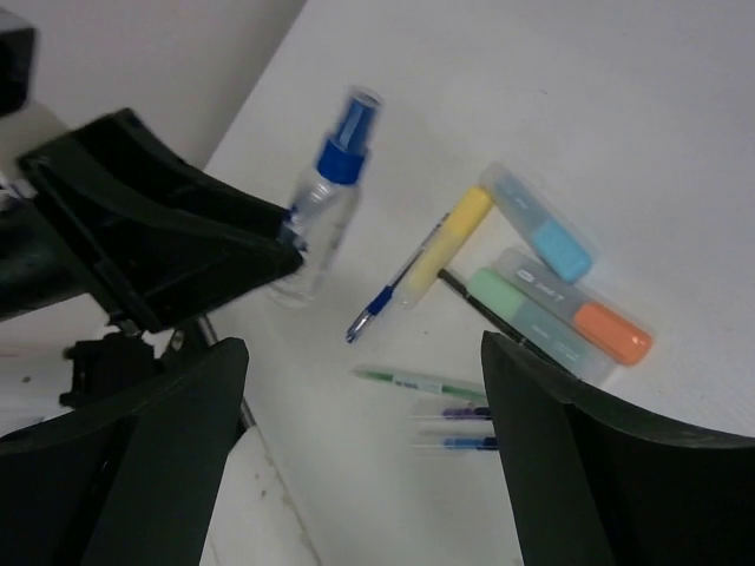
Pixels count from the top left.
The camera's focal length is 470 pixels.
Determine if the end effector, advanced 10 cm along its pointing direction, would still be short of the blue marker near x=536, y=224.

yes

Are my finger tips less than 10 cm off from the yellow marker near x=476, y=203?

no

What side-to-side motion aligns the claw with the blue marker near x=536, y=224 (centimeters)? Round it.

right: 12 cm

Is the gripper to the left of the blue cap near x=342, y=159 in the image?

no

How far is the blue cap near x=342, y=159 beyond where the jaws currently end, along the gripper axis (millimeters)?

96 mm

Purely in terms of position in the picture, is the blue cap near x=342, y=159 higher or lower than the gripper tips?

higher

